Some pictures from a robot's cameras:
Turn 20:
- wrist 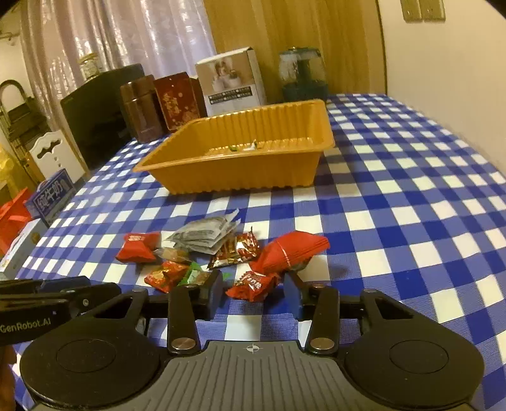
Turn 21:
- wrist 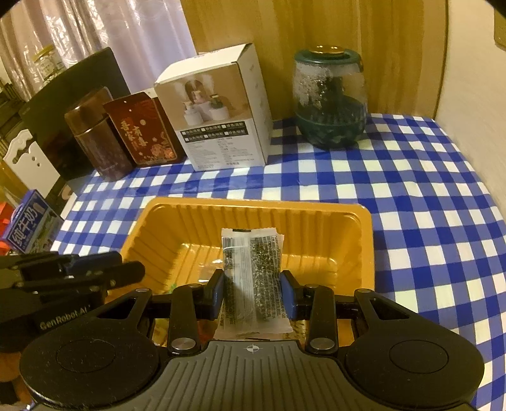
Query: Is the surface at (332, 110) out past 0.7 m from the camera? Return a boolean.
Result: false
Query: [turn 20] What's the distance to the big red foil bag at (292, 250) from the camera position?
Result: approx. 0.163 m
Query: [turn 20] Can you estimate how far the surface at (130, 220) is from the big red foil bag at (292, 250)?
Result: approx. 0.266 m
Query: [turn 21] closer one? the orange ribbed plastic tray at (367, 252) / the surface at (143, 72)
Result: the orange ribbed plastic tray at (367, 252)
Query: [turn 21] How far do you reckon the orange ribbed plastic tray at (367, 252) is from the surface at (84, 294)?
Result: approx. 0.218 m
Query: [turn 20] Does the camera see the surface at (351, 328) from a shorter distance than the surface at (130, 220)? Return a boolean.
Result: true
